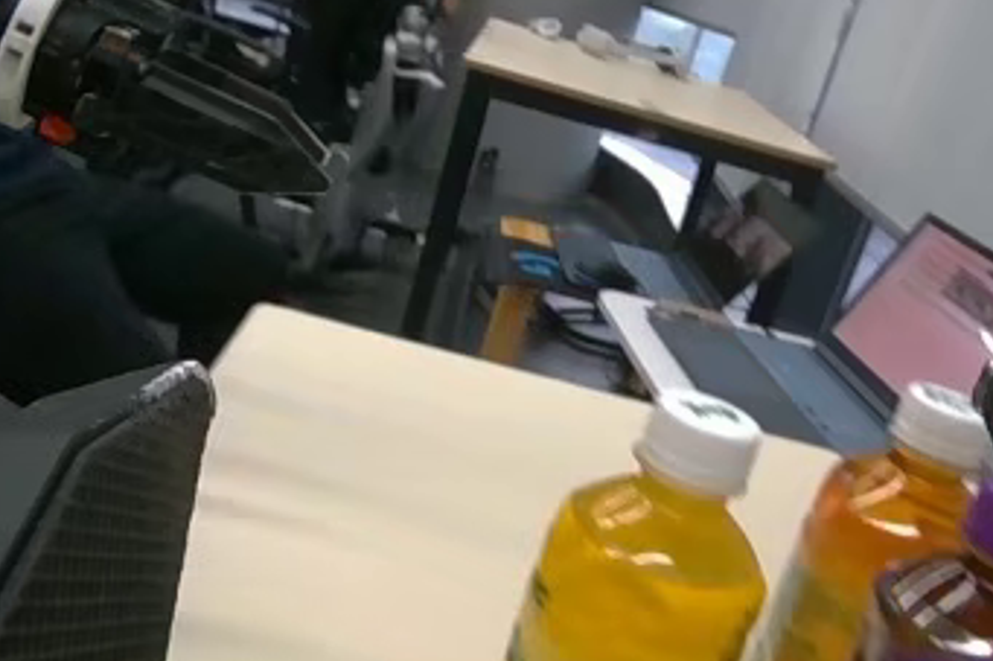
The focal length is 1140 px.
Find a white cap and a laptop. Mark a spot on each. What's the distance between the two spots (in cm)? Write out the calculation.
White cap: pixel (697, 444), depth ≈ 29.5 cm
Laptop: pixel (936, 307), depth ≈ 124.7 cm
Gap across the image ≈ 41.0 cm
Depth gap = 124.7 − 29.5 = 95.2 cm
Distance = √(gap across the image² + depth gap²) = √(41.0² + 95.2²) = 103.7 cm
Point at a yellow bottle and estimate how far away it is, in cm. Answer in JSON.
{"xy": [645, 592], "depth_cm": 29.4}
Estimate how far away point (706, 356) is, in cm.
126.0
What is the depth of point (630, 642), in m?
0.294
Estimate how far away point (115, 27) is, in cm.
37.7
